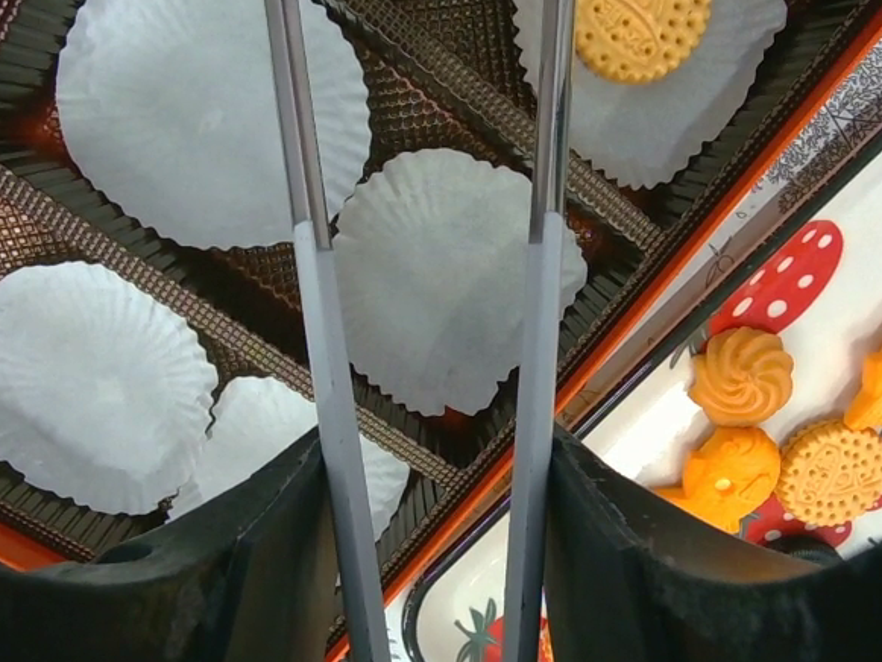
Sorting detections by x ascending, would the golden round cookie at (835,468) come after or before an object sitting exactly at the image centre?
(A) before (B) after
(B)
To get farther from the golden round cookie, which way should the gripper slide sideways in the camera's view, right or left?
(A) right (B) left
(B)
